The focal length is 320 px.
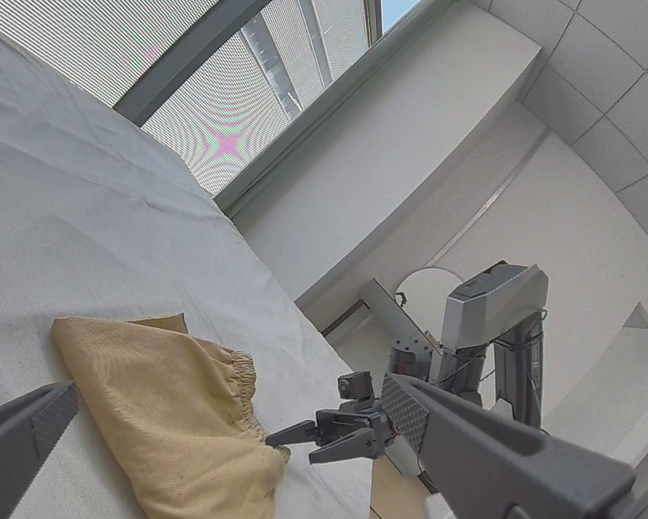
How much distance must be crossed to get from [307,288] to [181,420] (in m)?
1.92

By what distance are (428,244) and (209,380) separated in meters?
2.71

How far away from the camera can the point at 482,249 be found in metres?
2.81

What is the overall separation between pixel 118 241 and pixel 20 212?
0.17m

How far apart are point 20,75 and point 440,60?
2.57 metres

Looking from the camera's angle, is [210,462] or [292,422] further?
[292,422]

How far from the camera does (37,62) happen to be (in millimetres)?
591

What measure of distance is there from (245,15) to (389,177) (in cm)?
136.6

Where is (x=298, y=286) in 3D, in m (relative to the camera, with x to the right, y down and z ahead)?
(-0.165, 0.179, 2.206)

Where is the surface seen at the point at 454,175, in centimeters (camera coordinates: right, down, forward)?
(117.0, -69.7, 283.8)

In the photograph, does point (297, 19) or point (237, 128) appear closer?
point (297, 19)

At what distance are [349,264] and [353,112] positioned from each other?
1.11 meters

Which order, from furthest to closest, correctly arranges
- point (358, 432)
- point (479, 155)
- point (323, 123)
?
point (479, 155), point (323, 123), point (358, 432)

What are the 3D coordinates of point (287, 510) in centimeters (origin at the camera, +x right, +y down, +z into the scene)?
(-2.4, 30.4, 34.7)

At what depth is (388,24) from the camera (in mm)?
2199

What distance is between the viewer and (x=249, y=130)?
75.33 inches

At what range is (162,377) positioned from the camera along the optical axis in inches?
10.84

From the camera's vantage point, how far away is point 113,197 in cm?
50.7

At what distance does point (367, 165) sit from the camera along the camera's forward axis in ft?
7.20

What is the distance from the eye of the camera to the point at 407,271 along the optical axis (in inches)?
111.78

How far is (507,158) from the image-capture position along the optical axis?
282.2 cm

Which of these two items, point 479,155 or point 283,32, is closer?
point 283,32

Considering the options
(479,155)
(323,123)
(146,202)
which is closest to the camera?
(146,202)
